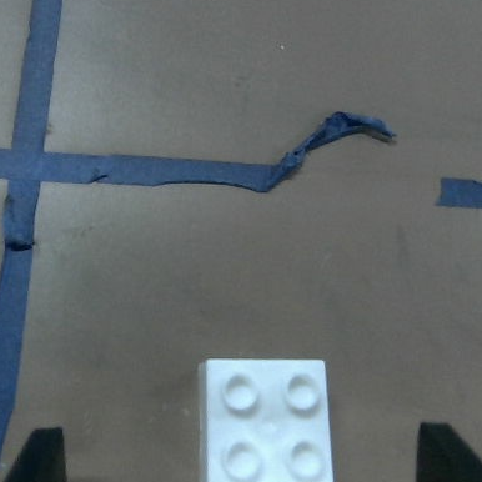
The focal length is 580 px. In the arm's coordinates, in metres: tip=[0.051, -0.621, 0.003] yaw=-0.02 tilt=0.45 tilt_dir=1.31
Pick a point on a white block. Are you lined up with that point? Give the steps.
White block: pixel (265, 436)
Spot straight below the gripper: (238, 444)
Gap right in the picture ≈ 0.004 m
Gap up in the picture ≈ 0.002 m
Picture right, in the arm's axes = (cos(yaw), sin(yaw)) = (cos(-0.02), sin(-0.02)) = (1.000, -0.020)
Picture up, in the arm's axes = (-sin(yaw), cos(yaw)) = (0.020, 1.000)
Move = gap right × picture right + gap up × picture up = 0.004 × (1.000, -0.020) + 0.002 × (0.020, 1.000) = (0.004, 0.002) m
Target = tip + move = (0.051, -0.621) + (0.004, 0.002) = (0.055, -0.619) m
Distance to move = √(0.004² + 0.002²) = 0.004 m
Lined up (within 0.02 m)? 0.004 < 0.02, so yes
